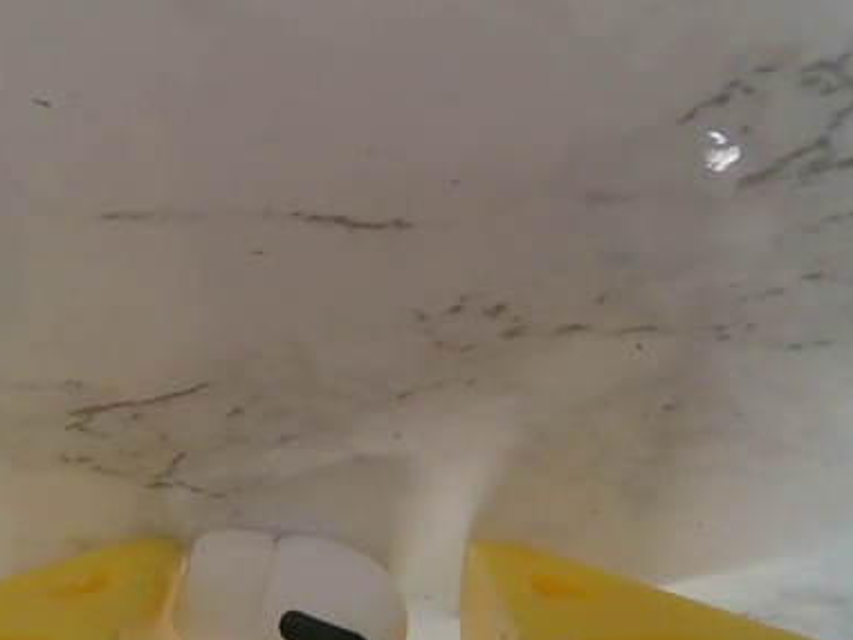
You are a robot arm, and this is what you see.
jaw tip to the white earbud at <290, 616> distance (centimetres)	0.8
